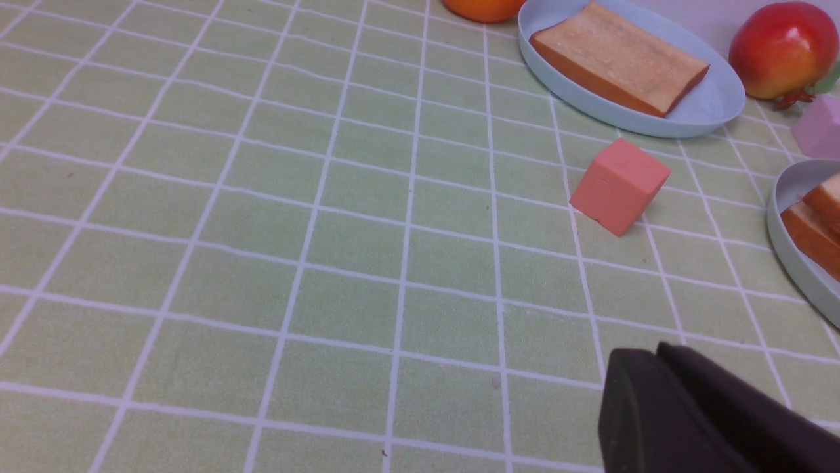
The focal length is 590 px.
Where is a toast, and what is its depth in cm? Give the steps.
Pixel: (599, 50)
Edge pixels: (554, 25), (684, 96)
Apparent size = sqrt((684 - 554)^2 + (96 - 25)^2) = 148 px
Actual size: about 11.1 cm
Depth = focal length * actual size / apparent size = 590 * 11.1 / 148 = 44.2 cm
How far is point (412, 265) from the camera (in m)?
0.300
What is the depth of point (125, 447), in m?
0.204
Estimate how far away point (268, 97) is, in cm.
37.1
